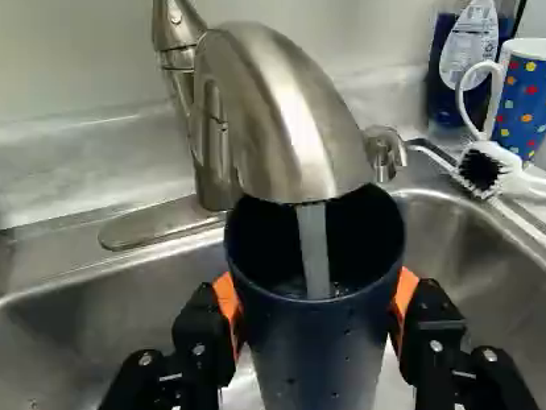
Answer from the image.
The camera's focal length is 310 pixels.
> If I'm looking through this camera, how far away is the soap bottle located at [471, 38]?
~36.0 cm
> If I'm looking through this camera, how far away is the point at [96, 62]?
~36.2 cm
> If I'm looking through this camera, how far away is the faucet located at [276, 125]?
~11.5 cm
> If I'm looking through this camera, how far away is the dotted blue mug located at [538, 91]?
~31.0 cm
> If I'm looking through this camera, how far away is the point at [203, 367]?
~11.8 cm
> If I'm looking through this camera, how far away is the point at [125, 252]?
~34.1 cm
